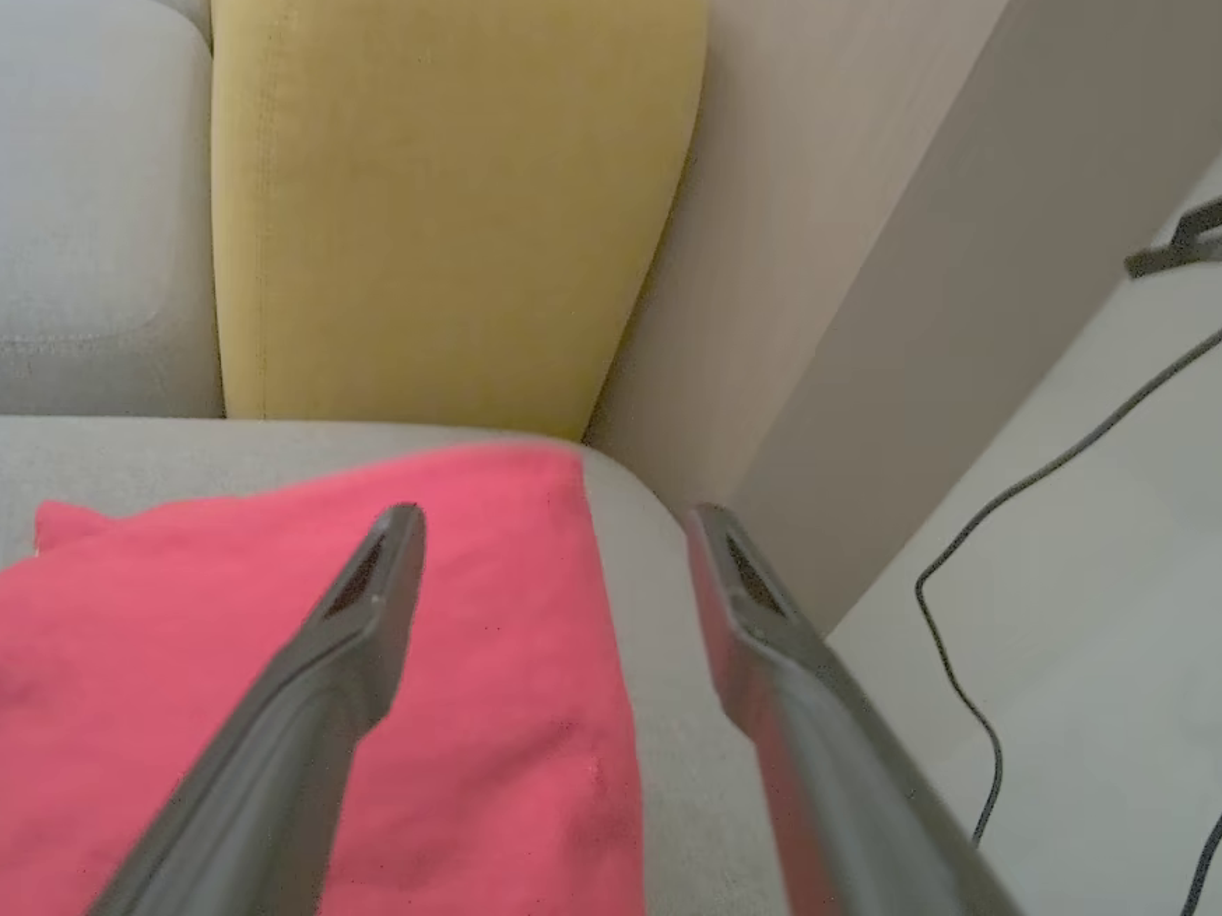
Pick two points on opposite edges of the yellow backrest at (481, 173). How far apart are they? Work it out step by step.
Actual size: about 30.3 cm
Edges: (213, 173), (678, 173)
Apparent size = 678 - 213 = 465 px
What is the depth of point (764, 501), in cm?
51.1
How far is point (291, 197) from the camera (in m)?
0.41
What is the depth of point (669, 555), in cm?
44.7
